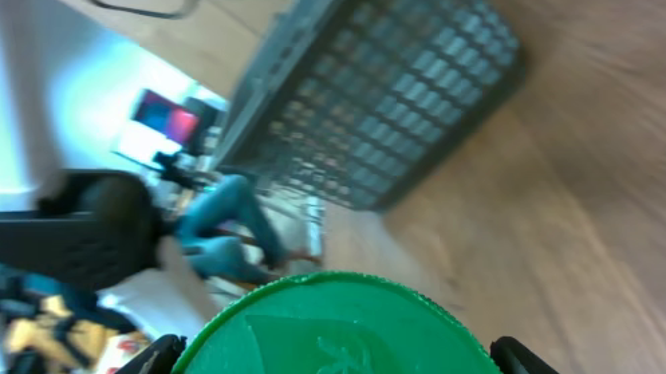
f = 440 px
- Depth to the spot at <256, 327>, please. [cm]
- 7.1cm, roughly.
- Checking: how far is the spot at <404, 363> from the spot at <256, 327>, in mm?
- About 25mm apart.
